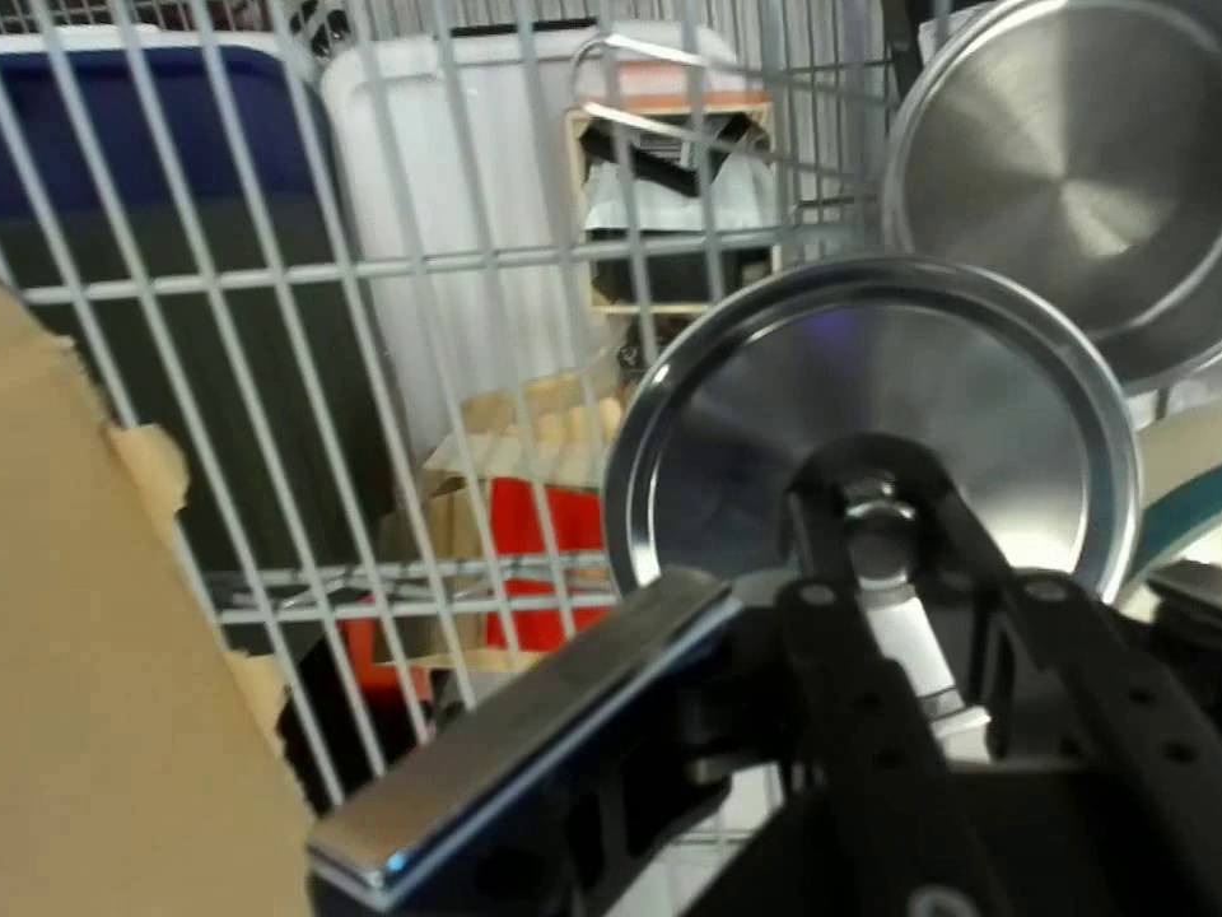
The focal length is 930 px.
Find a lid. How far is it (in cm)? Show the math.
Position in the image: (900, 345)
Edges: (624, 421), (1132, 429)
Size in pixels = sqrt((1132 - 624)^2 + (429 - 421)^2) = 508 px
Actual size ≈ 10.6 cm
Depth = focal length * actual size / size in pixels = 930 * 10.6 / 508 = 19.4 cm
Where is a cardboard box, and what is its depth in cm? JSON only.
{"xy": [102, 791], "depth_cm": 28.0}
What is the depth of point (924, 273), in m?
0.190
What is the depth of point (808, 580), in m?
0.136
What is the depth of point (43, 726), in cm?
26.6
